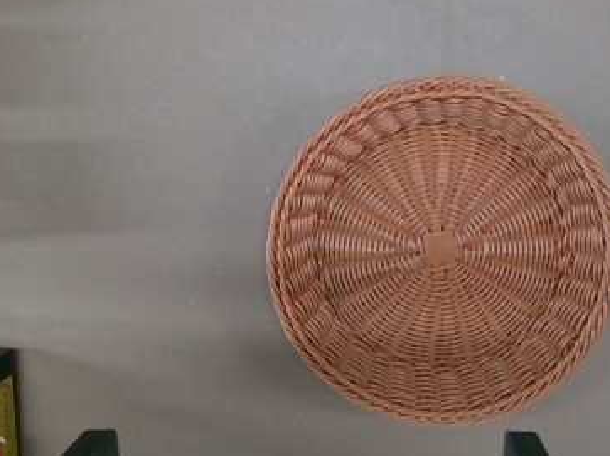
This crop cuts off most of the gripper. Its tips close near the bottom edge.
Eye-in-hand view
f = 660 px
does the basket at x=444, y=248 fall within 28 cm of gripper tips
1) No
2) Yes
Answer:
1
